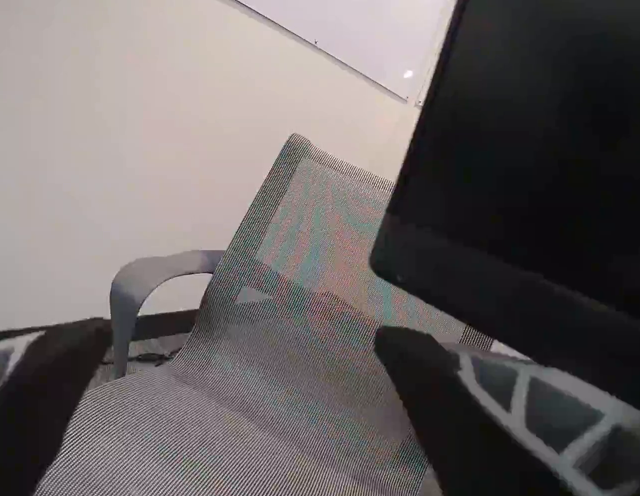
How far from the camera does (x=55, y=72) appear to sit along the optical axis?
1083mm

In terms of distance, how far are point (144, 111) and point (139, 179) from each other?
0.718 ft

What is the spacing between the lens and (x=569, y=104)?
0.097m

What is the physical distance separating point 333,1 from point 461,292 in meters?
1.846

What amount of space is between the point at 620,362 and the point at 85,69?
4.332ft

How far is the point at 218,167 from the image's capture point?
65.78 inches

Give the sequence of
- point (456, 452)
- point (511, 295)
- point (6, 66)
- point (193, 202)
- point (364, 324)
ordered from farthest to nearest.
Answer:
point (193, 202)
point (6, 66)
point (364, 324)
point (511, 295)
point (456, 452)

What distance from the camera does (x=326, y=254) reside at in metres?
0.917

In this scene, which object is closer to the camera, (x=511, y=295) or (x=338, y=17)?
(x=511, y=295)

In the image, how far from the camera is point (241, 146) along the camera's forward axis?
1708 millimetres

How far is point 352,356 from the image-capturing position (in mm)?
875

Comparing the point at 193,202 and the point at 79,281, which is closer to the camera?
the point at 79,281

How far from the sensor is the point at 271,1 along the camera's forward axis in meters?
1.501

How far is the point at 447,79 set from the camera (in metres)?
0.114

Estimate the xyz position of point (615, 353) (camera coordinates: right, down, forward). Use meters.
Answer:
(0.056, 0.020, 0.093)

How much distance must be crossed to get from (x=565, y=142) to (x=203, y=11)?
145.0 cm

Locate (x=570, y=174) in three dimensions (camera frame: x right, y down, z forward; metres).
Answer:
(0.050, -0.014, 0.098)

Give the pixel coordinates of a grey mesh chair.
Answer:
[239, 397]
